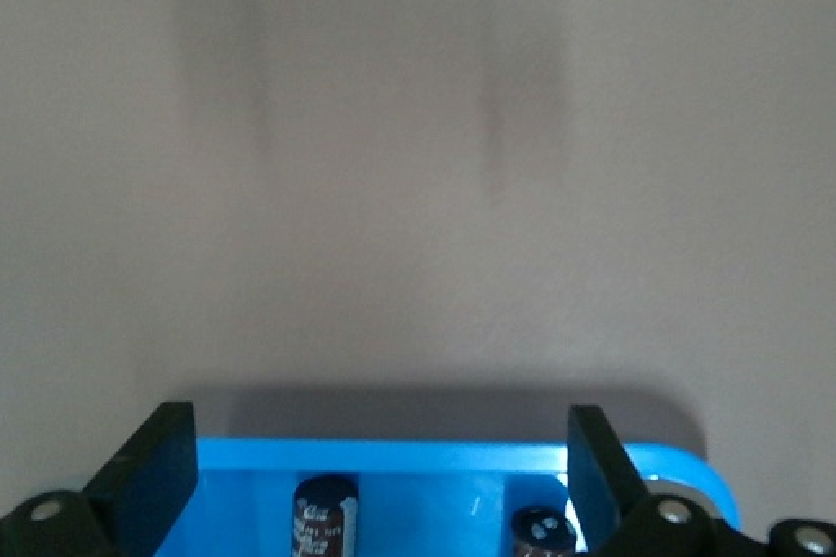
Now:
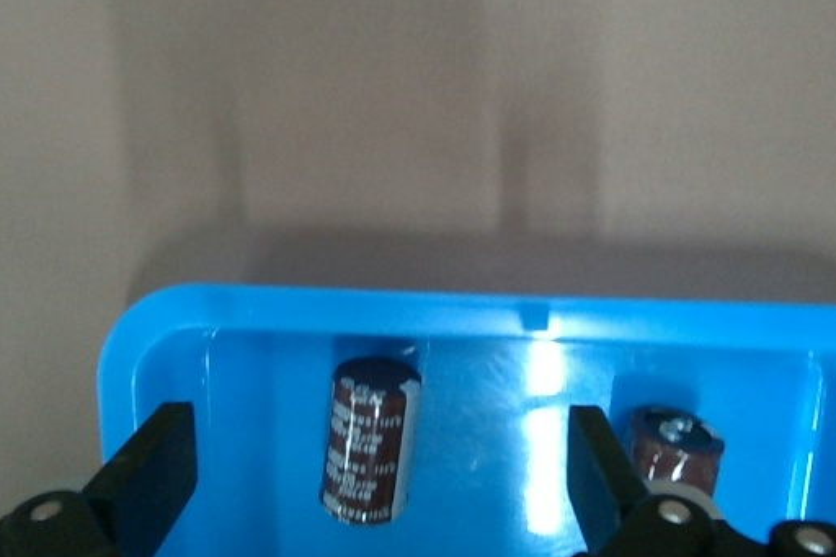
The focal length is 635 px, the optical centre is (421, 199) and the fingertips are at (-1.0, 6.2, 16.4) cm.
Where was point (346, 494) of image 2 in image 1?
out of view
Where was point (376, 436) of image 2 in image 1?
[323, 542]
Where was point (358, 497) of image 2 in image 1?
out of view
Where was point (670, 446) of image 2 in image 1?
[537, 545]
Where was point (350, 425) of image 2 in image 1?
[304, 535]
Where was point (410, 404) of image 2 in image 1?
[348, 517]
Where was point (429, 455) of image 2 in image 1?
[368, 554]
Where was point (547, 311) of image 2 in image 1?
[451, 451]
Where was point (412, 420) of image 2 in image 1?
[351, 529]
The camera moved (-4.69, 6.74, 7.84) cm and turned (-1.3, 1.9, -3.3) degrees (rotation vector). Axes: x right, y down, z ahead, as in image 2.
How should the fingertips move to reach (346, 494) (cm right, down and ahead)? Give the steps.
Same point in image 1: out of view, so can't triangulate
Depth ≈ 20.0 cm
Right of the camera = (x - centre x) · depth / focal length = (346 - 421) · 20.0 / 635 = -2.4 cm
Down from the camera = (y - centre y) · depth / focal length = (494 - 199) · 20.0 / 635 = 9.3 cm
Offset = (right, down, depth) - fingertips = (-2.4, 9.3, 20.0) - (-1.0, 6.2, 16.4) = (-1.4, 3.1, 3.6) cm
Between the fingers? no
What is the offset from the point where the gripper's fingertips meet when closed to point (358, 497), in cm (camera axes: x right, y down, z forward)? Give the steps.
Same point in image 1: out of view, so can't triangulate
Depth ≈ 20.0 cm
Right of the camera = (x - centre x) · depth / focal length = (358 - 421) · 20.0 / 635 = -2.0 cm
Down from the camera = (y - centre y) · depth / focal length = (497 - 199) · 20.0 / 635 = 9.4 cm
Offset = (right, down, depth) - fingertips = (-2.0, 9.4, 20.0) - (-1.0, 6.2, 16.4) = (-1.0, 3.2, 3.6) cm
Between the fingers? no
